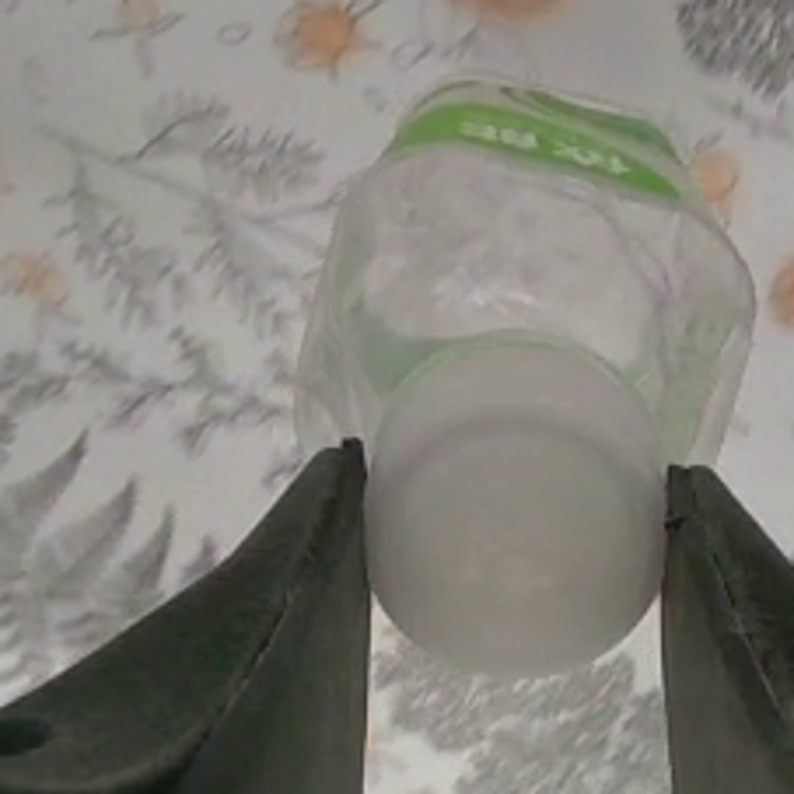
[request] Suppose the picture is shown in a mirror. Does the white cap located at (519,477) then appear on the right?
[reply] No.
[request] Turning the photo upside down by spinning it 180 degrees, on which side would the green-labelled bottle located at (529,267) appear, left or right?
[reply] Left.
